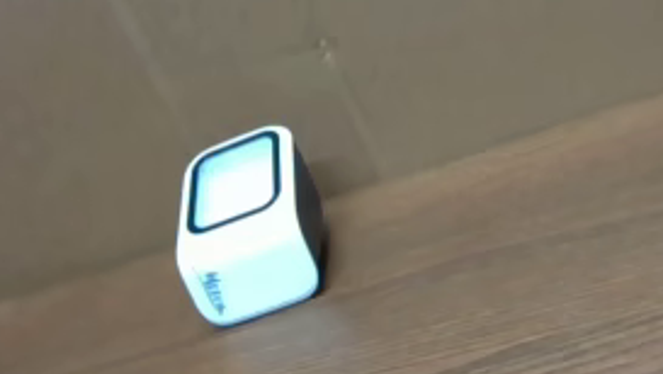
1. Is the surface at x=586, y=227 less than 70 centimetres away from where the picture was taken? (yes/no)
yes
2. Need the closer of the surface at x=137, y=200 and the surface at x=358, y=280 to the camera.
the surface at x=358, y=280
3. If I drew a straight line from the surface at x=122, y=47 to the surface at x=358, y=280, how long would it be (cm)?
about 28.3 centimetres
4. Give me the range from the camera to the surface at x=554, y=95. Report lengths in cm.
about 59.5 centimetres
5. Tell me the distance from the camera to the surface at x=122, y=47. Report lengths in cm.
about 65.3 centimetres
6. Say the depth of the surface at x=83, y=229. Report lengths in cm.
about 74.5 centimetres
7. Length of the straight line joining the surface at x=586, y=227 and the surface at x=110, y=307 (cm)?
about 40.4 centimetres
